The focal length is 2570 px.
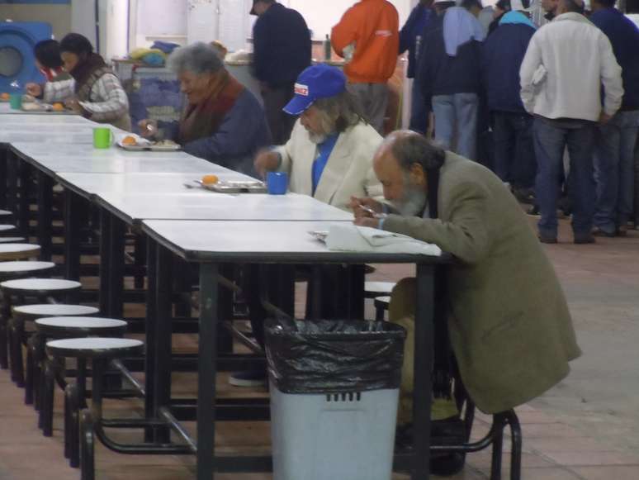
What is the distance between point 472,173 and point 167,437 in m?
1.57

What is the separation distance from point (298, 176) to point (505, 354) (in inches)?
127

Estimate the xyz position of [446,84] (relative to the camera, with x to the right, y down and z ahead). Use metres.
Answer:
(1.02, -1.25, 20.74)

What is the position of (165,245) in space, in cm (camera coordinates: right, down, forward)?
(-43, 2, 721)

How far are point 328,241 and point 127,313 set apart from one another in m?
6.19

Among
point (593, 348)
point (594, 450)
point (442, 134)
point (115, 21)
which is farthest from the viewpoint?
point (115, 21)

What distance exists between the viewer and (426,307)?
7100 millimetres

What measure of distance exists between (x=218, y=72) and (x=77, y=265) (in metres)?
1.46

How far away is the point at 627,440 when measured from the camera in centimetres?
904

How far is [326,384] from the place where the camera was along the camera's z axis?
6.84 meters

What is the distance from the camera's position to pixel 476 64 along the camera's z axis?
20.8 metres

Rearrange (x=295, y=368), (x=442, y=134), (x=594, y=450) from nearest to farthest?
(x=295, y=368), (x=594, y=450), (x=442, y=134)

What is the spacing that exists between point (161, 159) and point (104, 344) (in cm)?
495

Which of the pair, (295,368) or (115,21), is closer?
(295,368)

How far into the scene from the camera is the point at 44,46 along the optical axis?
66.5 feet

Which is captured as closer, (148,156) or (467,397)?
(467,397)

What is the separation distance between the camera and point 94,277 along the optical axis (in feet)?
48.8

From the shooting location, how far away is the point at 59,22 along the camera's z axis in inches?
1002

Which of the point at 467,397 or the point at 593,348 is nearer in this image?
the point at 467,397

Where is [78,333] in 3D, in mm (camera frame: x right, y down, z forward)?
(-756, 293, 8080)

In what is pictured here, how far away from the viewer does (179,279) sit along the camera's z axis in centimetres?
1183

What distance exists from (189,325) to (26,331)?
2.30 ft

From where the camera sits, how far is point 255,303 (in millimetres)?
9921
